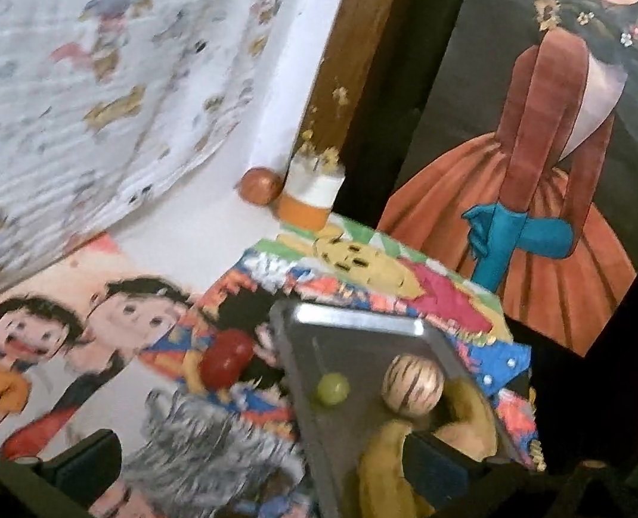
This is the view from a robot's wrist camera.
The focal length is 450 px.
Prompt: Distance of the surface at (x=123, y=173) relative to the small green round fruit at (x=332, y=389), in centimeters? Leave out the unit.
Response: 27.3

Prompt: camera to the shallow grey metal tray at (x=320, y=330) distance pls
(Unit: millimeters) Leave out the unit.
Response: 435

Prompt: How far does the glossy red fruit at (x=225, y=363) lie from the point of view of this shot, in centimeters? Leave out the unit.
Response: 30.3

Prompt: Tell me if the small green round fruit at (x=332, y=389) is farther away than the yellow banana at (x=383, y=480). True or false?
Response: True

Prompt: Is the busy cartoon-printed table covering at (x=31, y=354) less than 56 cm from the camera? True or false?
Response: True

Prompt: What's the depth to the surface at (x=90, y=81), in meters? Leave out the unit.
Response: 0.280

